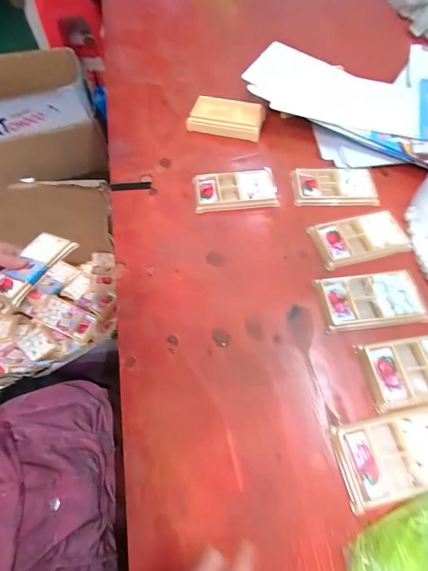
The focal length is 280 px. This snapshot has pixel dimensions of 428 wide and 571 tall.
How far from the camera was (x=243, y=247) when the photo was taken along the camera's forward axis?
428 millimetres

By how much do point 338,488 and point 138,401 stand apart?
23.1 centimetres

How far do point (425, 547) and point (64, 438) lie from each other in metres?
0.38

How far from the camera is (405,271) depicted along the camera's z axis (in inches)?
15.17

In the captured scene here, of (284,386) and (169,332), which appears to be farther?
(169,332)

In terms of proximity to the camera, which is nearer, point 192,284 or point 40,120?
point 192,284

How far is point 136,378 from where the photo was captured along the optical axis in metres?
0.33

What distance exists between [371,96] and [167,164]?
0.48 m

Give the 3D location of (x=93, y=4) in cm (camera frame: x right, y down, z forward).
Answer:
(-51.5, -120.5, 132.6)

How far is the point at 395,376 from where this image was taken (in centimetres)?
30.7

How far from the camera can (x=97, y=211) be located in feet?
2.36

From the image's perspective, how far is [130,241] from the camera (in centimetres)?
44.2

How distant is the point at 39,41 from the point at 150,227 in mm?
2081

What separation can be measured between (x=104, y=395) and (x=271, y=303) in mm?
283

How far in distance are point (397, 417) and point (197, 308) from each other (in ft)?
0.89

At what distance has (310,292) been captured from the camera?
1.248 ft

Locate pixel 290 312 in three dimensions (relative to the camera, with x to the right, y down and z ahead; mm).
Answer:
(106, 38, 373)

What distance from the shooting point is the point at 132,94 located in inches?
29.24

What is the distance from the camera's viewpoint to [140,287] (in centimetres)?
39.4

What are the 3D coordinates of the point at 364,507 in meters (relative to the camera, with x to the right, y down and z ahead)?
(0.147, 0.218, 0.246)

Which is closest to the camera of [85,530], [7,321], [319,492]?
[319,492]

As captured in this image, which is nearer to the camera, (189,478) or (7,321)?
(189,478)

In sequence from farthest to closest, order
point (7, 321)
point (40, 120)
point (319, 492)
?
point (40, 120), point (7, 321), point (319, 492)
